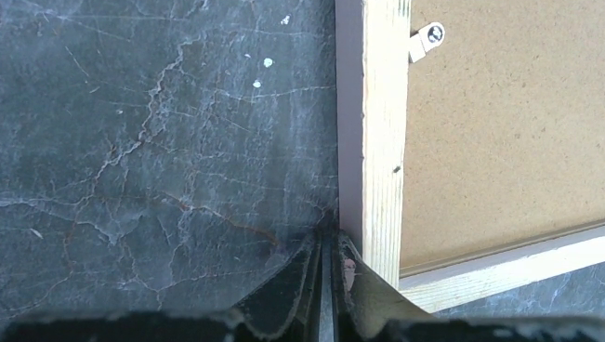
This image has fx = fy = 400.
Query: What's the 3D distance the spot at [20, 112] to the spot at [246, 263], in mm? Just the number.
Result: 81
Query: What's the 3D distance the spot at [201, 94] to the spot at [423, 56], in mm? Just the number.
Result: 73
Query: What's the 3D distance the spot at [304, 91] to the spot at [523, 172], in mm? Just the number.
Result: 101
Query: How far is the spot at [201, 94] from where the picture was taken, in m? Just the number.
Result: 0.124
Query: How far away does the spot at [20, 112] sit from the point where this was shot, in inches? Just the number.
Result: 4.4
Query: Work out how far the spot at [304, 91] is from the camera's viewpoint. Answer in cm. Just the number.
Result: 13.3
